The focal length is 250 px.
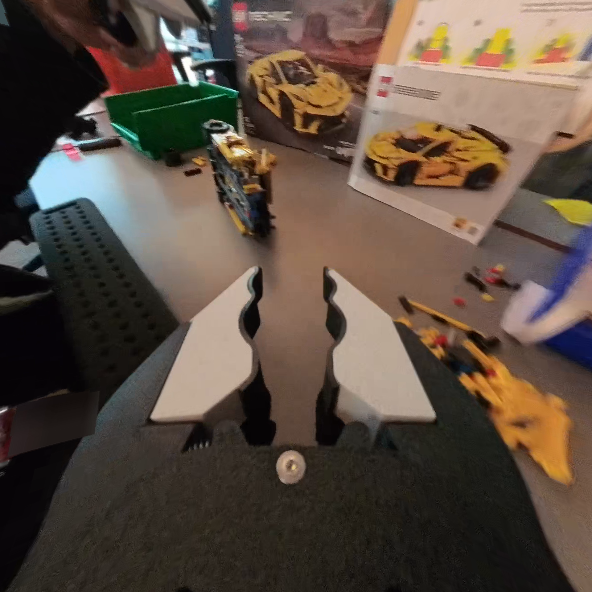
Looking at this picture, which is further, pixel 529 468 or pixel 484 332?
pixel 484 332

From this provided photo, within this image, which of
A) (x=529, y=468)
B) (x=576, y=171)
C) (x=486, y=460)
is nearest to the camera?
(x=486, y=460)

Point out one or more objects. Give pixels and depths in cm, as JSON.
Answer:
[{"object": "bench", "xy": [320, 224], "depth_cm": 43.9}, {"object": "yellow model", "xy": [499, 394], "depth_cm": 23.6}]

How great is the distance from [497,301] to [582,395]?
0.120m

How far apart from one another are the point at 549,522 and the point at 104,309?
456mm

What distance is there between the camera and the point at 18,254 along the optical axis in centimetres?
113.5

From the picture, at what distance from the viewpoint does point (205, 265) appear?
1.224 ft

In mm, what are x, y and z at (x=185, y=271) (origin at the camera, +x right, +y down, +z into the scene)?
(-163, -36, 366)

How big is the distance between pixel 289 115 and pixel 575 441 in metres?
0.752

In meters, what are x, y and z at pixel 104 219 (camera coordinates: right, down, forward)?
(-0.335, -0.134, 0.436)

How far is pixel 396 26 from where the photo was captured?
0.414 meters

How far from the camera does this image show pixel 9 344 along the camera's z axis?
31.2 centimetres

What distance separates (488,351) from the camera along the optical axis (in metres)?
0.274

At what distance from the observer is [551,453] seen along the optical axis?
0.675ft

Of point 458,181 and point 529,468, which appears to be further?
point 458,181

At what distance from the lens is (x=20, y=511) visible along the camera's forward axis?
19.6cm

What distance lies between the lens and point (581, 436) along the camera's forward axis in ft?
0.719

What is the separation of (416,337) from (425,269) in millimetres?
316
